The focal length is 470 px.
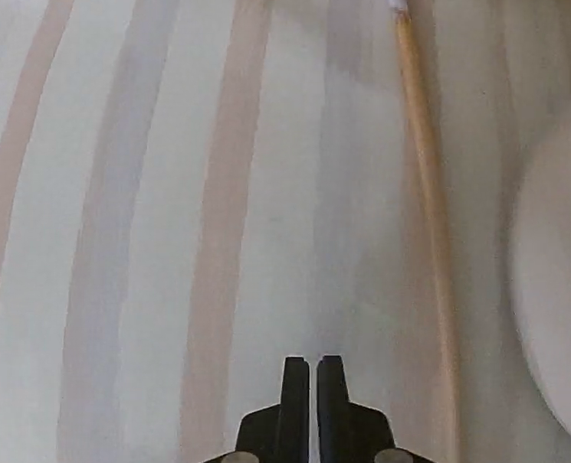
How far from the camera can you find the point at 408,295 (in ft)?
0.406

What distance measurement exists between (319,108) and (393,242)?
0.145ft

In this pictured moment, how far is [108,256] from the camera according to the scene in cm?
11.7

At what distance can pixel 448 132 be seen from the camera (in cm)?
13.7

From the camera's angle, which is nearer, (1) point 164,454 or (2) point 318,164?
(1) point 164,454

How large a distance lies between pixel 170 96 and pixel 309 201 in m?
0.051

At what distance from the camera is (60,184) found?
120 millimetres

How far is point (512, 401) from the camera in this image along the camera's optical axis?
12.1 cm

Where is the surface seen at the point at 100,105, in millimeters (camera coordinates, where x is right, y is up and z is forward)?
(-54, 37, 126)

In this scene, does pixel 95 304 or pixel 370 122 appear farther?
pixel 370 122

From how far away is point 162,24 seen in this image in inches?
5.31

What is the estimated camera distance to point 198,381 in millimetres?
112

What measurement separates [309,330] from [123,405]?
0.171 feet

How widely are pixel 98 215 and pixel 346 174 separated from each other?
0.225ft

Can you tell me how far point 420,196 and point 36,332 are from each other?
4.45 inches

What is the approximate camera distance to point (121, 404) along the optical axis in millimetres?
108

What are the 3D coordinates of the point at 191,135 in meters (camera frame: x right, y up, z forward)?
(-0.026, 0.027, 0.127)

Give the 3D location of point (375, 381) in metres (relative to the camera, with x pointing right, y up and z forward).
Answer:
(0.024, -0.040, 0.118)

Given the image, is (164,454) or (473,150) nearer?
(164,454)

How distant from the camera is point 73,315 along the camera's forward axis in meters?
0.112

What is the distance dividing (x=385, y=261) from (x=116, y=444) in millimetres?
87
